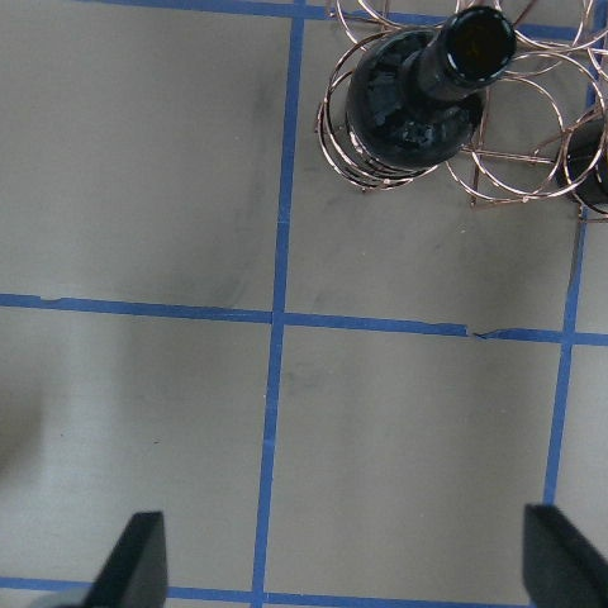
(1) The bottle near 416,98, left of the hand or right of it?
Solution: right
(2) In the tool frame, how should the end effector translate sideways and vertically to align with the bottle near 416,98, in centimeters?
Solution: Go 4.4 centimeters right and 14.5 centimeters up.
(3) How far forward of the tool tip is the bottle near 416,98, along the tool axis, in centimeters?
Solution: 13.0 centimeters along the approach axis.
